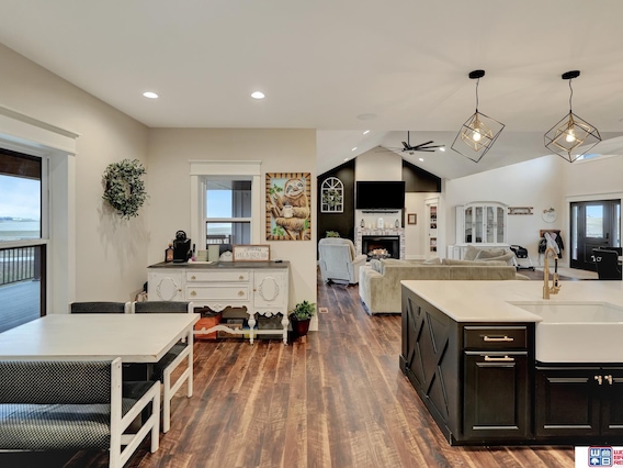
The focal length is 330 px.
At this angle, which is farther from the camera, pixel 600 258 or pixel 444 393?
pixel 600 258

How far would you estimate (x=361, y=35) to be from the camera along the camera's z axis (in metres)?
2.11

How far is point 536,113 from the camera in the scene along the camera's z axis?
148 inches

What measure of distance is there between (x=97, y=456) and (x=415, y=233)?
1118cm

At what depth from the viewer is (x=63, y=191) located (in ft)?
9.20

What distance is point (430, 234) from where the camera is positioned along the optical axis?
461 inches

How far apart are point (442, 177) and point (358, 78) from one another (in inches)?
360

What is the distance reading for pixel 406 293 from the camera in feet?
10.2

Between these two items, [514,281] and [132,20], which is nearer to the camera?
[132,20]

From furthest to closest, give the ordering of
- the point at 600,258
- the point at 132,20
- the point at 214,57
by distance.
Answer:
the point at 600,258, the point at 214,57, the point at 132,20

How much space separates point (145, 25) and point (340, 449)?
290 centimetres

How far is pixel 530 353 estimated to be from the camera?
81.8 inches

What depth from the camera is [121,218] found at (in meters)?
3.60

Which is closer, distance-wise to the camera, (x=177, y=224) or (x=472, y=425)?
(x=472, y=425)

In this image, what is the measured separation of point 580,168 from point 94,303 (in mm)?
12656

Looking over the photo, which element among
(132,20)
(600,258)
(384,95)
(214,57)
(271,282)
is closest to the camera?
(132,20)

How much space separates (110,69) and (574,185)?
12.4 metres

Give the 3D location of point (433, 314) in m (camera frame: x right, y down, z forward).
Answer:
(0.90, 0.59, 2.45)

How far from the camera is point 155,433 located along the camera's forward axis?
6.71 feet

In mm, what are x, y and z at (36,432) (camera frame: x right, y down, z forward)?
(-1304, 938, 1536)

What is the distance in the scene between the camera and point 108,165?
334 cm

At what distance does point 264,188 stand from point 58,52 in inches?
95.7

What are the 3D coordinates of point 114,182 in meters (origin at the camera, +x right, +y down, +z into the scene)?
(-1.99, -0.52, 3.29)
